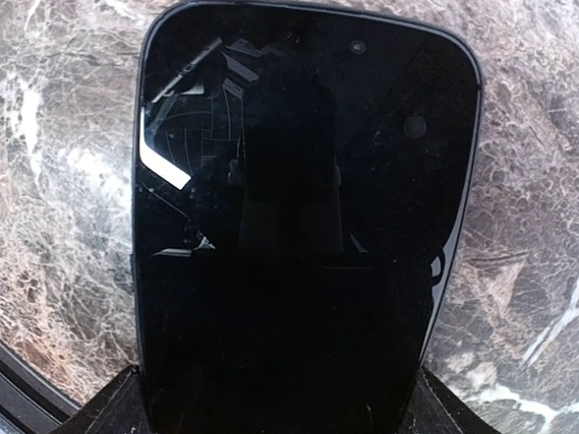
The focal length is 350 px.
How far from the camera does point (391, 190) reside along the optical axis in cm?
8.3

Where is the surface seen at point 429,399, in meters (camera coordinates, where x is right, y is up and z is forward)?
(0.038, -0.049, 0.081)

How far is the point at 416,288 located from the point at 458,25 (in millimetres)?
74

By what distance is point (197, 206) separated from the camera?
8.2 centimetres

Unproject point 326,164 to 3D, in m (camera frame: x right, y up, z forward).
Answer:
(0.009, 0.012, 0.081)

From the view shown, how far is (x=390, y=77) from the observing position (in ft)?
0.255

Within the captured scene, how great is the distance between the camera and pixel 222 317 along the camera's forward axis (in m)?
0.088

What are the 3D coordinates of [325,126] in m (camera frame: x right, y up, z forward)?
(0.008, 0.021, 0.079)

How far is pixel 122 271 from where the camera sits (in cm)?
9.0

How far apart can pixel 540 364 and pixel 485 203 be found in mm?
73

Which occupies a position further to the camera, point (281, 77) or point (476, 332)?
point (476, 332)

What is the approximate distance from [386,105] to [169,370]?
0.305 ft

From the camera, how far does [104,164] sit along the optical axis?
0.278 feet

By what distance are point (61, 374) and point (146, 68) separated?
0.349 feet

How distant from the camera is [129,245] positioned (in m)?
0.089

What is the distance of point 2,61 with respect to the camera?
0.077 meters

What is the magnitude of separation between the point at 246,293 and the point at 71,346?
66mm

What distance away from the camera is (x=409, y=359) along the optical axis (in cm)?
9.3

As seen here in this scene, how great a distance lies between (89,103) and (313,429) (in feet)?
0.385
